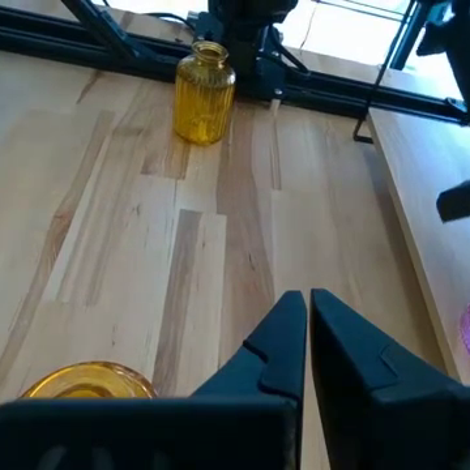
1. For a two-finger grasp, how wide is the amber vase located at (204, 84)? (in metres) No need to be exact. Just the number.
0.06
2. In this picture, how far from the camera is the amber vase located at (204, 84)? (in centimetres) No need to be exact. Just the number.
42
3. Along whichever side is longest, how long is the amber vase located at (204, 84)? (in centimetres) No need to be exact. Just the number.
10
